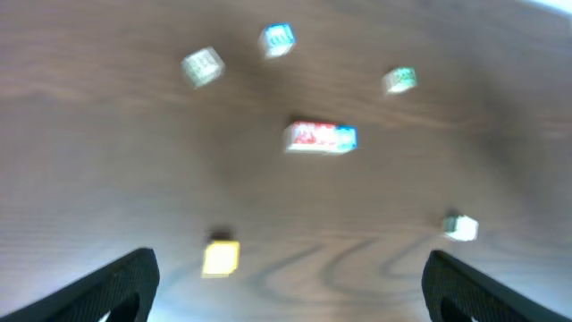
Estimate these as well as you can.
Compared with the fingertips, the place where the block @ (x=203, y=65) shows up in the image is higher.
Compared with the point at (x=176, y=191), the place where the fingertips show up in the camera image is lower.
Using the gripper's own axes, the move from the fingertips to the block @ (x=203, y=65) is 10.4 cm left, 2.2 cm up and 29.8 cm forward.
